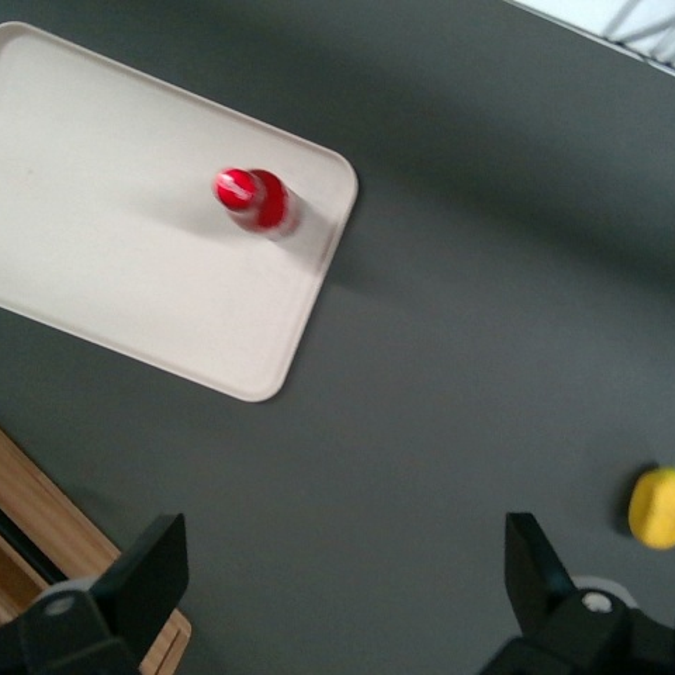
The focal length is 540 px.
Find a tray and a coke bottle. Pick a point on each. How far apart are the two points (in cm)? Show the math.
Tray: at (72, 239), depth: about 54.2 cm
Coke bottle: at (253, 197), depth: about 41.0 cm
Gap across the image: about 21.3 cm
Depth gap = 54.2 - 41.0 = 13.2 cm
Straight-line distance = sqrt(gap across the image^2 + depth gap^2) = sqrt(21.3^2 + 13.2^2) = 25.1 cm
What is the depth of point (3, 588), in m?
0.443
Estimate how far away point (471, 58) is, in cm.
53.7
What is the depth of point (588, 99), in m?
0.546
